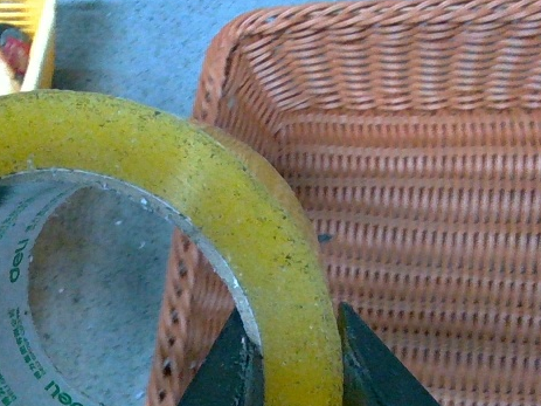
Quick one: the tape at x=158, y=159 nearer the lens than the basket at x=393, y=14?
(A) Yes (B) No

(A) Yes

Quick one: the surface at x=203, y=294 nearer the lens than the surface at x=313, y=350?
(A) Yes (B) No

(B) No

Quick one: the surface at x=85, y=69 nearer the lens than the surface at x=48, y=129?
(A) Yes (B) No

(B) No

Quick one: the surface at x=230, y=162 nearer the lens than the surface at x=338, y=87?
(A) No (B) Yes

(B) Yes

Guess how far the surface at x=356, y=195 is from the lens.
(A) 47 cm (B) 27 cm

(B) 27 cm

